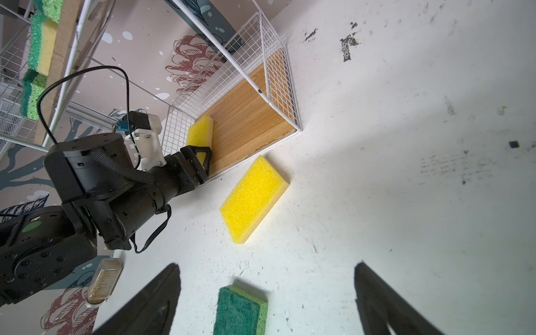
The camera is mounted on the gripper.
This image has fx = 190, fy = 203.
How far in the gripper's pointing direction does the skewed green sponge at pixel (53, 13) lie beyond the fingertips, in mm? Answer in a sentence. Moving straight along its axis, the tool tip reaches the level of the skewed green sponge at pixel (53, 13) after 140 mm.
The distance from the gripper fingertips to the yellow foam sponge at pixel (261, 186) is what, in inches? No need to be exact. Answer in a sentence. The distance from the fingertips to the yellow foam sponge at pixel (261, 186) is 7 in.
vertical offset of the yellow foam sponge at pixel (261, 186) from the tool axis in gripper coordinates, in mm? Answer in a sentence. The up/down move of the end effector in its own frame that lines it up with the yellow foam sponge at pixel (261, 186) is 63 mm down.
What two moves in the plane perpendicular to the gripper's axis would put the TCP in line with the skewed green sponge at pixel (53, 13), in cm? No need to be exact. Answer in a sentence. To line the gripper up with the skewed green sponge at pixel (53, 13) in its own frame, it should move 18 cm left and 12 cm up.
